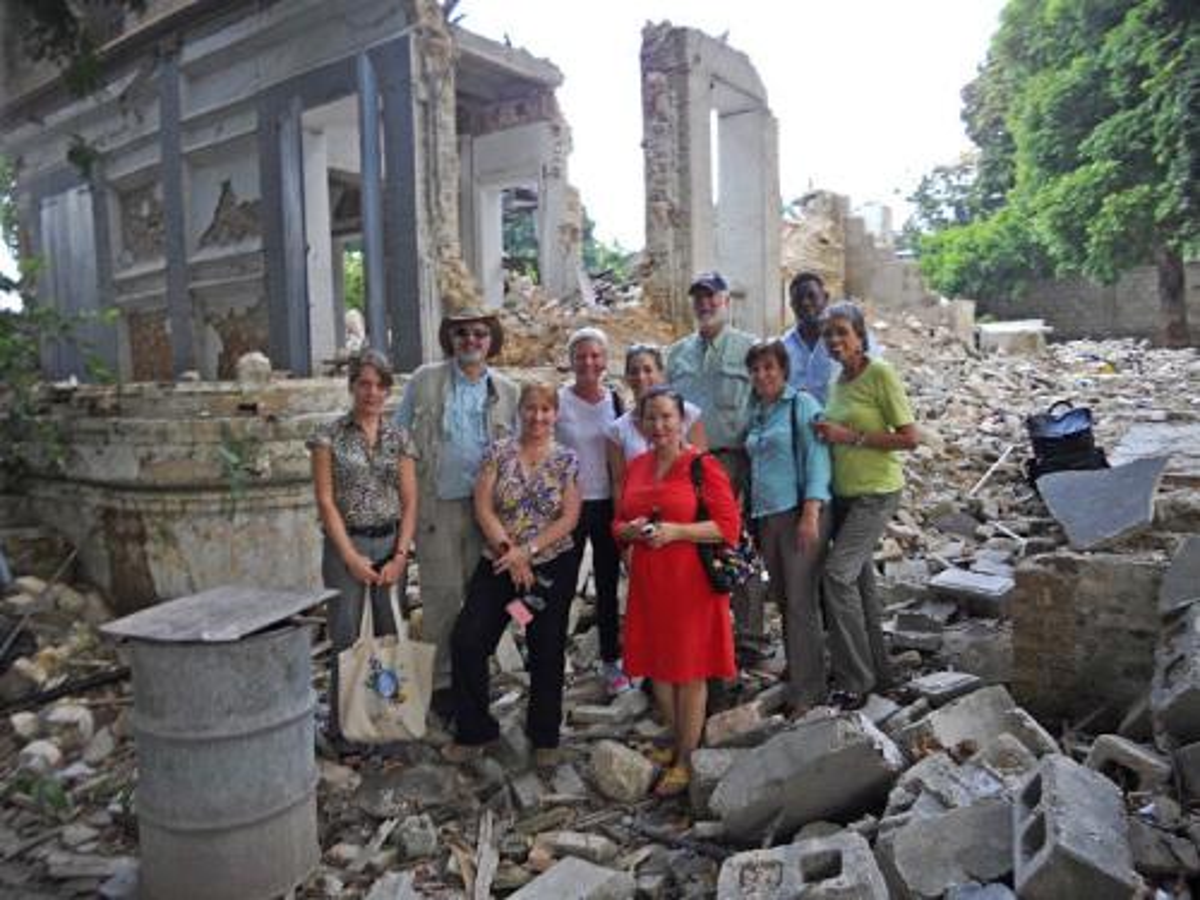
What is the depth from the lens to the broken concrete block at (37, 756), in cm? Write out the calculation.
Opposite edges: (18, 755), (62, 755)
Actual span across the line of sight ≈ 21.2 cm
Span in the image = 62 - 18 = 44 px
Focal length ≈ 920 px
Distance from the camera = focal length * actual span / span in the image = 920 * 21.2 / 44 = 443.3 cm
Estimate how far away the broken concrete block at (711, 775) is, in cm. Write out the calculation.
Opposite edges: (739, 748), (696, 815)
Actual span across the line of sight ≈ 31.0 cm
Span in the image = sqrt((739 - 696)^2 + (815 - 748)^2) = 80 px
Distance from the camera = focal length * actual span / span in the image = 920 * 31.0 / 80 = 356.5 cm
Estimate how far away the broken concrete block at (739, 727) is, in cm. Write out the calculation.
Opposite edges: (703, 742), (768, 718)
Actual span across the line of sight ≈ 28.1 cm
Span in the image = sqrt((768 - 703)^2 + (742 - 718)^2) = 69 px
Distance from the camera = focal length * actual span / span in the image = 920 * 28.1 / 69 = 374.7 cm
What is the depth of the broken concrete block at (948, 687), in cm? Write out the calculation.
Opposite edges: (915, 700), (977, 675)
Actual span across the line of sight ≈ 28.5 cm
Span in the image = sqrt((977 - 915)^2 + (700 - 675)^2) = 67 px
Distance from the camera = focal length * actual span / span in the image = 920 * 28.5 / 67 = 391.3 cm
